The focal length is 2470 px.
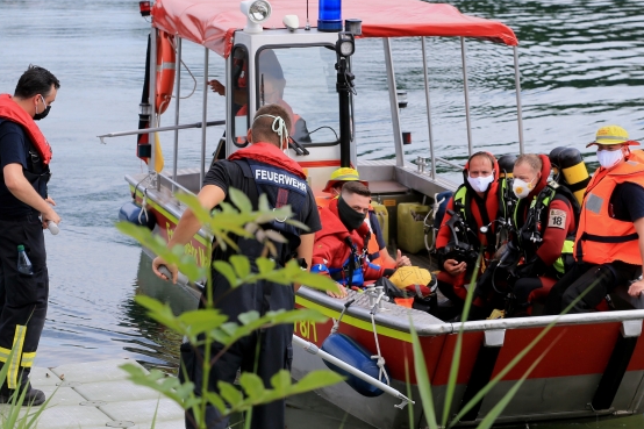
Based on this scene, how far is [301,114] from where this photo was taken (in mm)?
17106

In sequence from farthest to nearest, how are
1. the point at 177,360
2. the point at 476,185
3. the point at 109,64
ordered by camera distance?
the point at 109,64 → the point at 177,360 → the point at 476,185

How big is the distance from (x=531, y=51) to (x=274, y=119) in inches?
1193

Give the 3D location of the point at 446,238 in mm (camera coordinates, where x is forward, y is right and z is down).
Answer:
(14481, 732, 143)

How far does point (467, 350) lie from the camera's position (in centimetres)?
1193

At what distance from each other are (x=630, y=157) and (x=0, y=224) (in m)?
3.21

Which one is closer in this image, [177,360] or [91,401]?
[91,401]

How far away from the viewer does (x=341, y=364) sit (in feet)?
40.7

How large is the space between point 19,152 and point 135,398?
4.69 ft

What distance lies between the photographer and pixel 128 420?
11.5 meters

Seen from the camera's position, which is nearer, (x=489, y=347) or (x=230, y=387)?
(x=230, y=387)

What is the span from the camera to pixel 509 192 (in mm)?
14094

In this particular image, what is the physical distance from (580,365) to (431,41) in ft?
98.0

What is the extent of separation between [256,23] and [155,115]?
4.47 meters

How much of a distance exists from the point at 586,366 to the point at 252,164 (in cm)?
333

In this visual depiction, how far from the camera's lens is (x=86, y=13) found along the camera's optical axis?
48.9 meters

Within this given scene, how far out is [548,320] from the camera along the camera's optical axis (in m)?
11.6

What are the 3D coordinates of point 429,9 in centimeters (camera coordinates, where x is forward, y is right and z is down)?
(1595, 69, -132)

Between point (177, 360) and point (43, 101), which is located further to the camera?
point (177, 360)

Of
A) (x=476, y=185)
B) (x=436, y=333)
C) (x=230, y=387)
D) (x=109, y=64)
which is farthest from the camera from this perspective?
(x=109, y=64)

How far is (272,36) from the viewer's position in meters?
15.0

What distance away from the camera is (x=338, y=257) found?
44.6 feet

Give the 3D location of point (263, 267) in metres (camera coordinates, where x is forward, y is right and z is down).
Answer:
(4.64, -0.11, 0.10)
